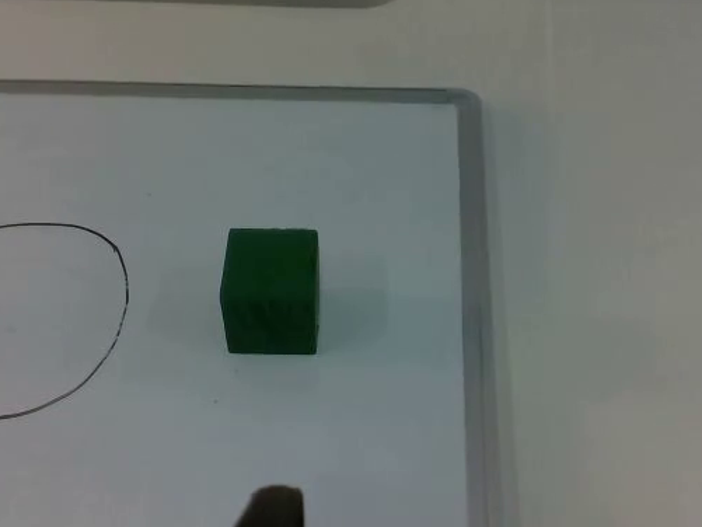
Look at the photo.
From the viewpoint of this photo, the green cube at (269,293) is 43.3cm away.
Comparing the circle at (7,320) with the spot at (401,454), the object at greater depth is the circle at (7,320).
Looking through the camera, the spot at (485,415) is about 44.2cm away.
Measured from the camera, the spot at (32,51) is 69.0cm away.
